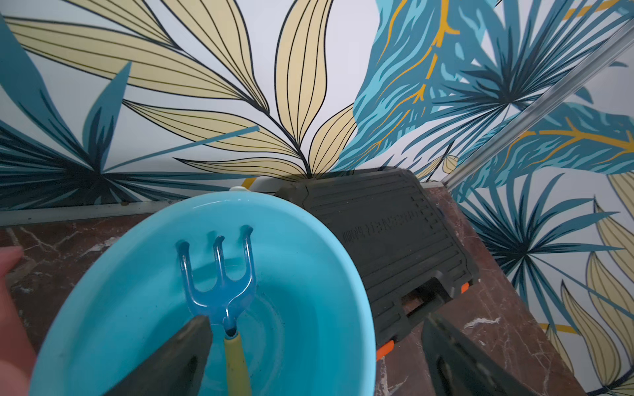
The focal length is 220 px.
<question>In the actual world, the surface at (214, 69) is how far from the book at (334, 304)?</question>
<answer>I don't see a book.</answer>
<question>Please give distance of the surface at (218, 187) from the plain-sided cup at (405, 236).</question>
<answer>I don't see any plain-sided cup in this image.</answer>
<question>Depth of the blue fork-rake from the viewer?</question>
<answer>approx. 9.4 in</answer>
